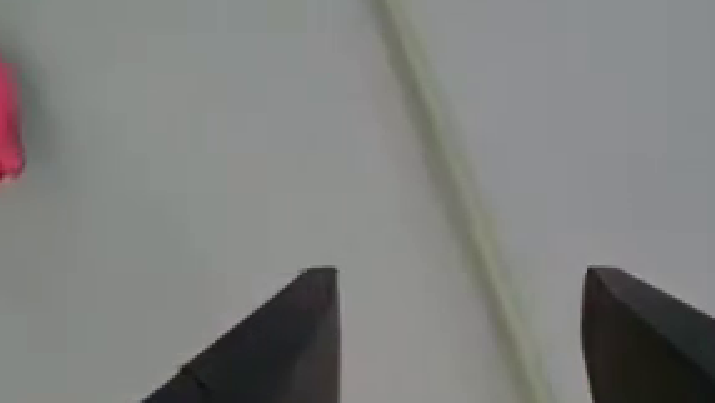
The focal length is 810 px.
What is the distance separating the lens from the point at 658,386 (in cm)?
8.2

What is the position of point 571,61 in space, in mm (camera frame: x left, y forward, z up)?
(-63, 233, 41)

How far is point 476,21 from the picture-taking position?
236 millimetres

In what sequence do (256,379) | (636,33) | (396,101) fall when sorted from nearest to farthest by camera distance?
(256,379) → (636,33) → (396,101)

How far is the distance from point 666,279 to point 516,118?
0.069m

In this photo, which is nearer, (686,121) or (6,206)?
(686,121)

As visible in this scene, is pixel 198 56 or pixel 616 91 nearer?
pixel 616 91

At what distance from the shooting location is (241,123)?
0.268 metres

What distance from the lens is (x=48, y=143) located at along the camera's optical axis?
0.289 meters

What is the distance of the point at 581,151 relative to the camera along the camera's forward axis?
0.242 m

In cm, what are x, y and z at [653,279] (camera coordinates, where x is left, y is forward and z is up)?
(-9.3, 25.2, -2.4)

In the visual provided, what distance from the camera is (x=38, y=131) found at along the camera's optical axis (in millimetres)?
288

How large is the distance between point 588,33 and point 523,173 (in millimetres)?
47

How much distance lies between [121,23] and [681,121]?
0.178m

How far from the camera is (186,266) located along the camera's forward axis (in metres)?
0.293

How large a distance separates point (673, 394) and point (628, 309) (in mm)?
12

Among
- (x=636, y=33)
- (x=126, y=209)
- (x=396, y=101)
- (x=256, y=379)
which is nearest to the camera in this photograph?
(x=256, y=379)

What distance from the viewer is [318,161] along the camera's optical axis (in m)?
0.265

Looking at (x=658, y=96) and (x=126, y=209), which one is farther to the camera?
(x=126, y=209)

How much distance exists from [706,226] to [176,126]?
0.566 ft

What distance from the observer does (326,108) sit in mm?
258

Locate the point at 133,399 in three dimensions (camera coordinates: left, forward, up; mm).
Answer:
(86, 321, -76)

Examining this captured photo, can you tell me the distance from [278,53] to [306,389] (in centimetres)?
19.0
